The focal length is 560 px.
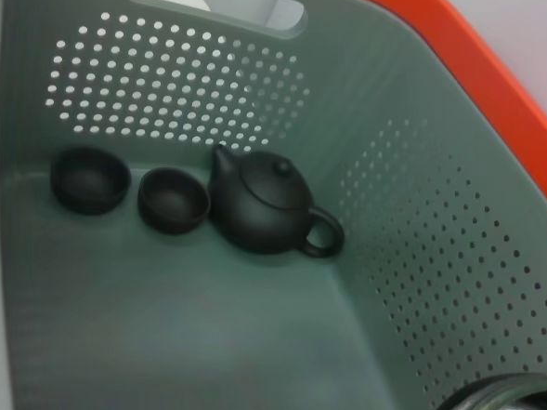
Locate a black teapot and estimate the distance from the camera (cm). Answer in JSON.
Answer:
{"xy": [259, 205], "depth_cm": 36.9}

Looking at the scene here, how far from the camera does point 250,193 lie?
14.57 inches

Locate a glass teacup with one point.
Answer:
(506, 406)

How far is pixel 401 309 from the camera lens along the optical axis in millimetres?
363

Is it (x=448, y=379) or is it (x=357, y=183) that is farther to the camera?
(x=357, y=183)

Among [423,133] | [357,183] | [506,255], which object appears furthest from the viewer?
[357,183]

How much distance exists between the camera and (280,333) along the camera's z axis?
358 millimetres

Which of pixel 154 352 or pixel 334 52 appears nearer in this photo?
pixel 154 352

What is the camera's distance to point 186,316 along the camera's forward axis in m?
0.338

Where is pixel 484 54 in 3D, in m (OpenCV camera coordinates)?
(0.116, -0.083, 0.311)

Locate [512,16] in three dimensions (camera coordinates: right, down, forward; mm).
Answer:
(144, -113, 340)

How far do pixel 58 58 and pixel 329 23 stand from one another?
15.9 cm

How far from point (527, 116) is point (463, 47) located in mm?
59

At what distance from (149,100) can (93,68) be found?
0.042 meters

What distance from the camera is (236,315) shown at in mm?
354

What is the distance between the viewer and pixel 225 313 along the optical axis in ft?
1.149

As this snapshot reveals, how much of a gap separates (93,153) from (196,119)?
0.231 feet

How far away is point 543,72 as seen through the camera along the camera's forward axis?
315 mm

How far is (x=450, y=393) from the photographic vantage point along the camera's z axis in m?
0.323
